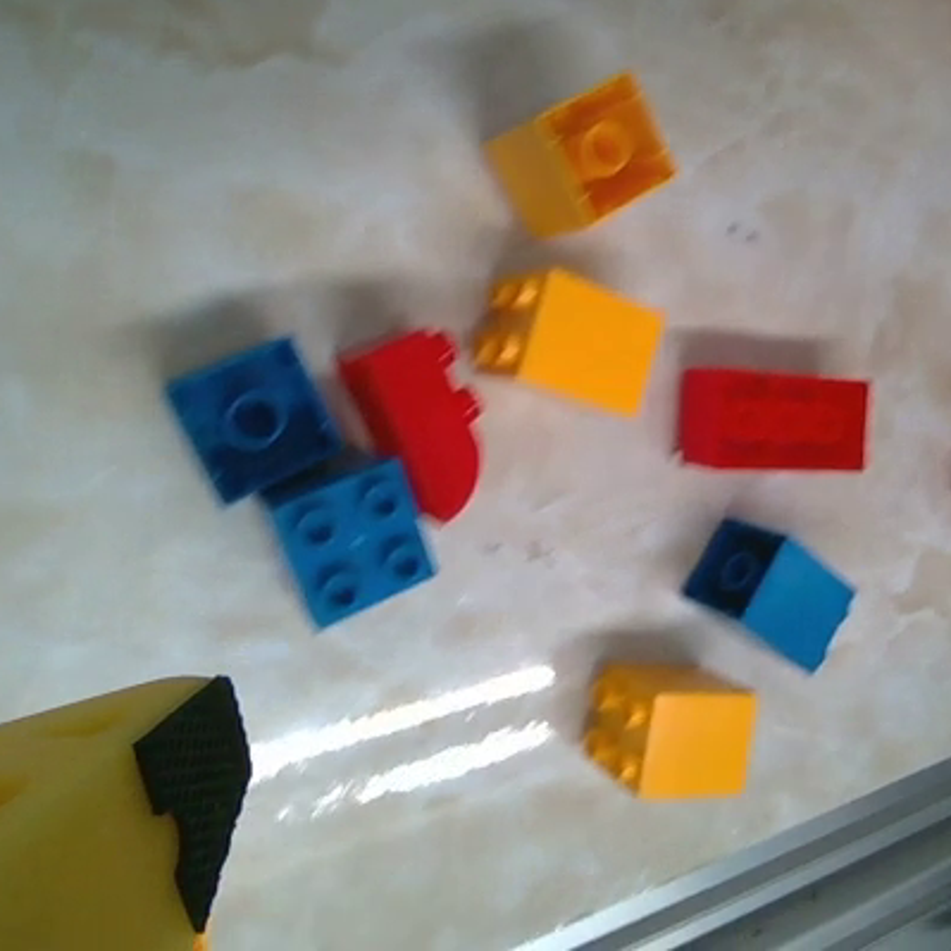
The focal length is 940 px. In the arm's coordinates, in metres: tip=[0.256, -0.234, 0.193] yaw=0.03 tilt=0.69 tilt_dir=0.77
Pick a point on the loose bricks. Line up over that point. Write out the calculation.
Loose bricks: pixel (773, 418)
Going straight down, the gripper lands at: (301, 530)
Offset right in the picture ≈ 0.151 m
Offset up in the picture ≈ 0.021 m
Picture right, in the arm's axes = (cos(yaw), sin(yaw)) = (cos(0.03), sin(0.03)) = (1.000, 0.030)
Picture up, in the arm's axes = (-sin(yaw), cos(yaw)) = (-0.030, 1.000)
Move = offset right × picture right + offset up × picture up = 0.151 × (1.000, 0.030) + 0.021 × (-0.030, 1.000) = (0.150, 0.026) m
Target = tip + move = (0.256, -0.234) + (0.150, 0.026) = (0.406, -0.208) m
Length of the move = √(0.150² + 0.026²) = 0.152 m
Lined up to begin with (within 0.02 m)? 0.152 ≥ 0.02, so no
